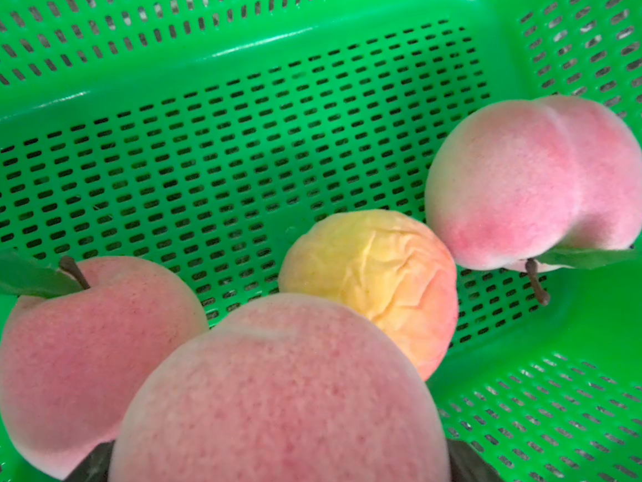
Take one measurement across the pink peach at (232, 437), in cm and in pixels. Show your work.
Physical size ≈ 7.0 cm
Edge pixels: (118, 437), (443, 437)
Apparent size = 443 − 118 = 325 px
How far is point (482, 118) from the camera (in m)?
0.162
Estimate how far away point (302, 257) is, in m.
0.152
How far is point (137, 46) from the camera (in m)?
0.177
